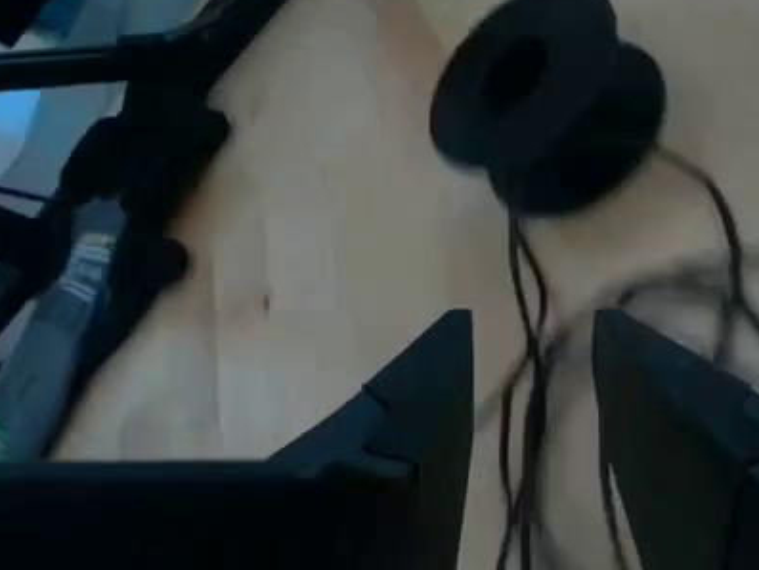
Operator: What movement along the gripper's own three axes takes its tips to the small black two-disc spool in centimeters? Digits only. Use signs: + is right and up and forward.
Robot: [1.0, 2.6, 7.6]
